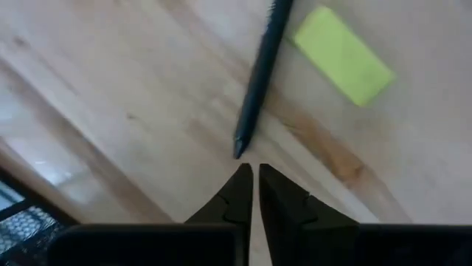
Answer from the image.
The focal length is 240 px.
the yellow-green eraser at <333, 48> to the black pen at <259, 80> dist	1.6 inches
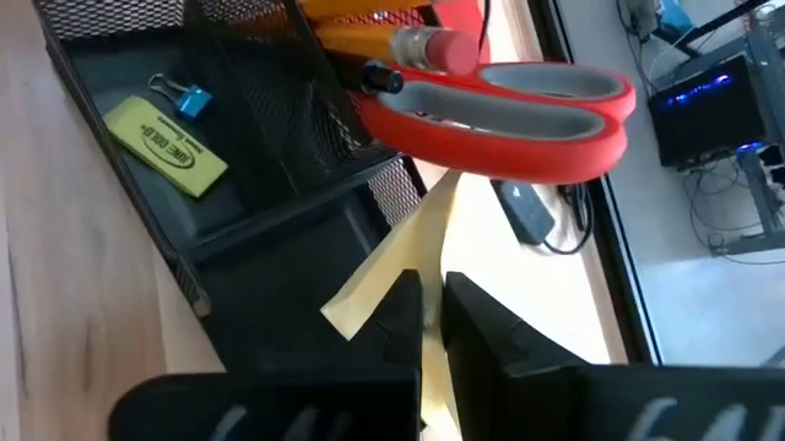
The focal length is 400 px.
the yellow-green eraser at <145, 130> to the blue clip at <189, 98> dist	1.0 inches
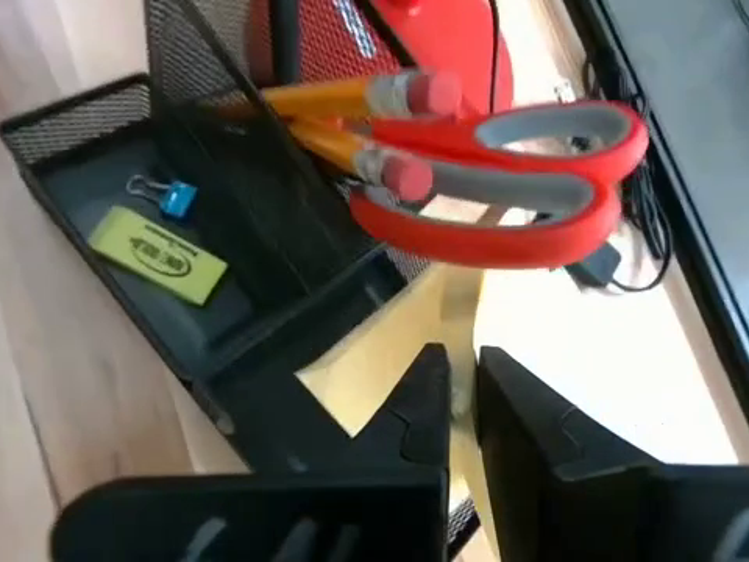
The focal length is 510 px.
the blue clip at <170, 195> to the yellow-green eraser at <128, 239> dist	1.0 inches
